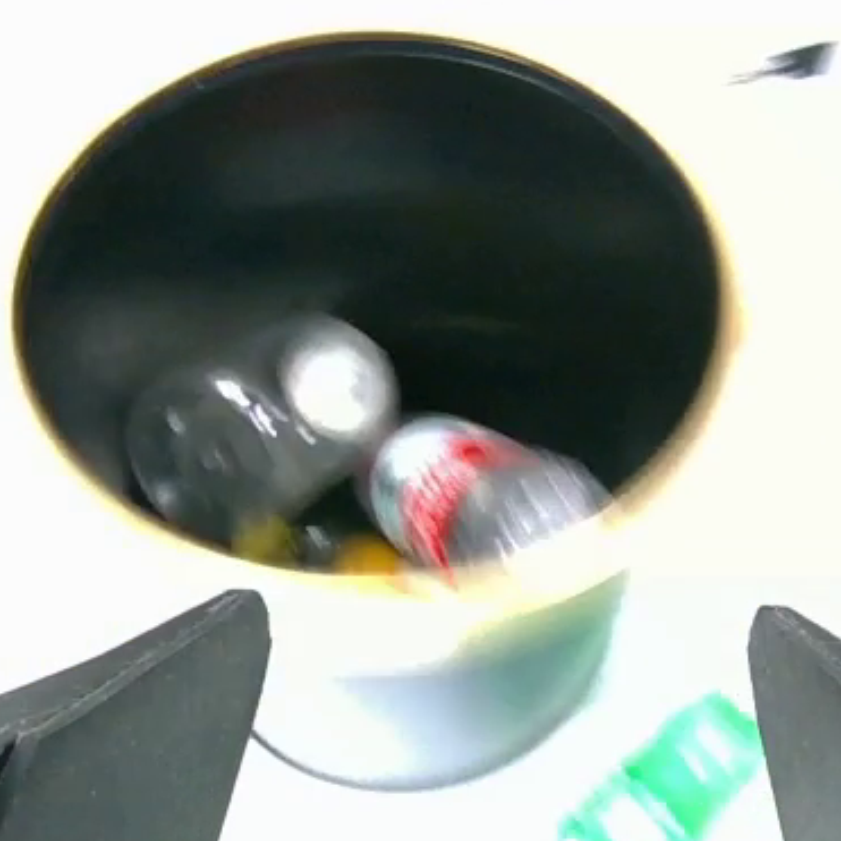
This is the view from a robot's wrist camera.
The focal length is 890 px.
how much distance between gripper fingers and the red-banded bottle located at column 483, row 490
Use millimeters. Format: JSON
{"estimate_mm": 189}
